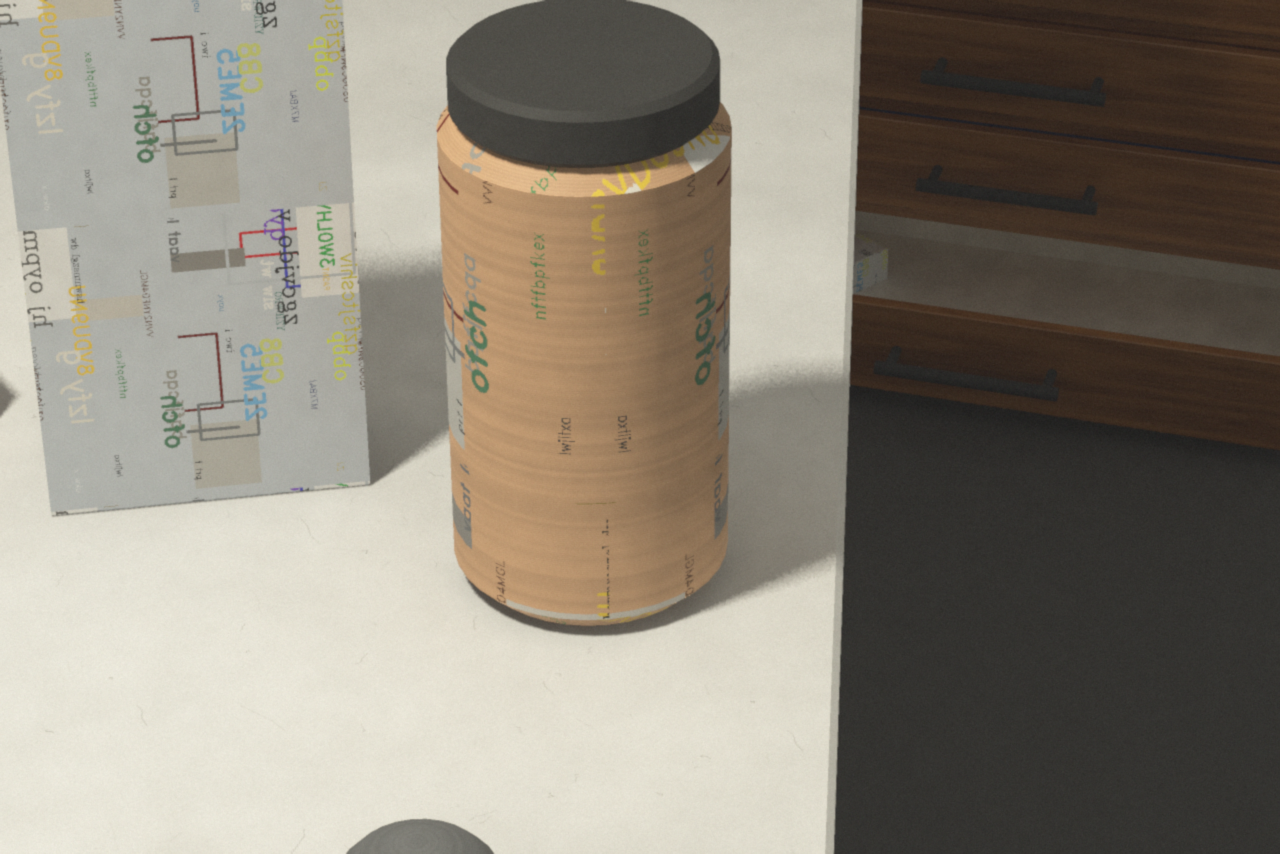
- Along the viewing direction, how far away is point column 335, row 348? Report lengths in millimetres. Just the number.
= 898
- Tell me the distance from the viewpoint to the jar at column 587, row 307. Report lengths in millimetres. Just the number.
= 810
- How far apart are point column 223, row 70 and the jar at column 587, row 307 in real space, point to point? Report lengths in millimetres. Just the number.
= 118
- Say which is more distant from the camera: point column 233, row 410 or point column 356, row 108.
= point column 356, row 108
